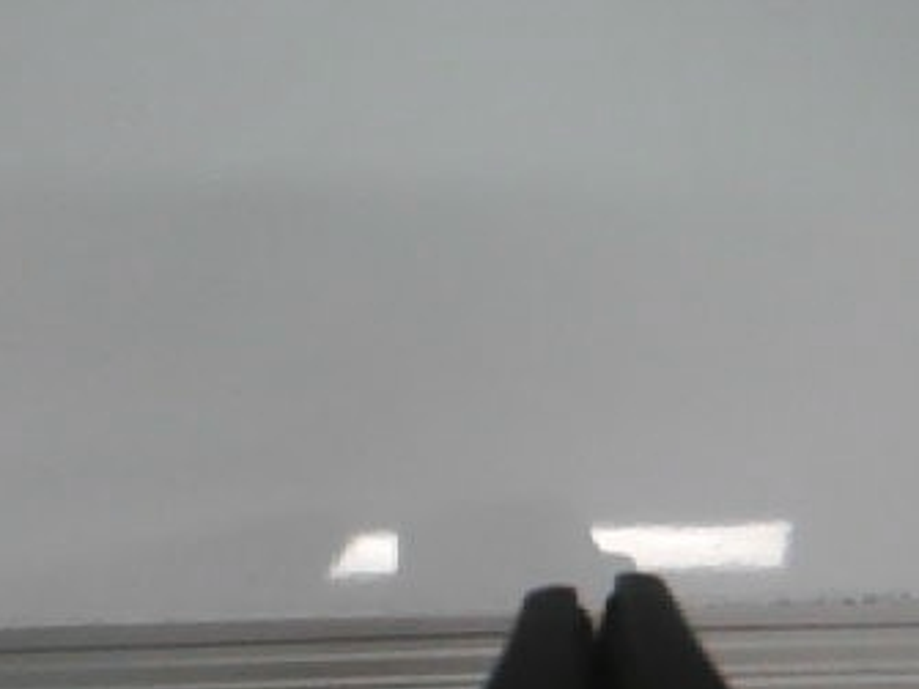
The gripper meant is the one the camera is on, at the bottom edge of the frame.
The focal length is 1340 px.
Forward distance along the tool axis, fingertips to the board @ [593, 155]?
8.6 centimeters.
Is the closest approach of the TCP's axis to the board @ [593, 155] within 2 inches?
Yes.
